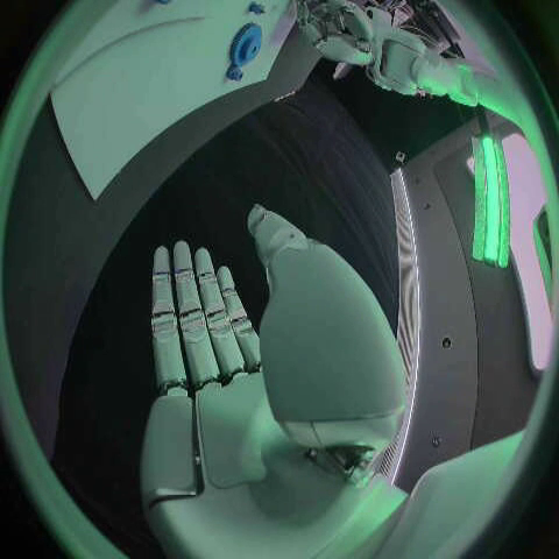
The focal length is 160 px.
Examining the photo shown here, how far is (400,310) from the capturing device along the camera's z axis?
1.450 metres

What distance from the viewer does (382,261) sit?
134.1 centimetres

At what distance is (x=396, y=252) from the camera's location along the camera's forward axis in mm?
1624

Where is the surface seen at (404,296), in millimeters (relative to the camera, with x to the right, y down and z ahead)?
(1534, 163, 1474)

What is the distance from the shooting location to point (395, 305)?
4.602 ft

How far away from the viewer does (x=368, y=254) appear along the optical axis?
1204 mm

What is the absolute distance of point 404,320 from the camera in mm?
1378

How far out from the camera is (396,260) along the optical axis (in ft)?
5.195

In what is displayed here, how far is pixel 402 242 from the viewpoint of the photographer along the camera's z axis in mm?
1692

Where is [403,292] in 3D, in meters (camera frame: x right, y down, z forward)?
(1.534, 0.131, 1.496)

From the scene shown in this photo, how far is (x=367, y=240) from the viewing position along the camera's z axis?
1.229m
